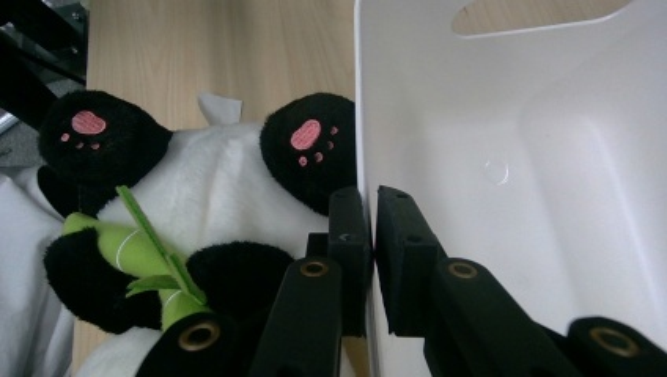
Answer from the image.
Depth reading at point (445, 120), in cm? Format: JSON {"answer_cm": 25.1}
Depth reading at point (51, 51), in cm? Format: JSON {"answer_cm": 118.0}
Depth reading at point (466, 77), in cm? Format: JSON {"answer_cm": 23.0}
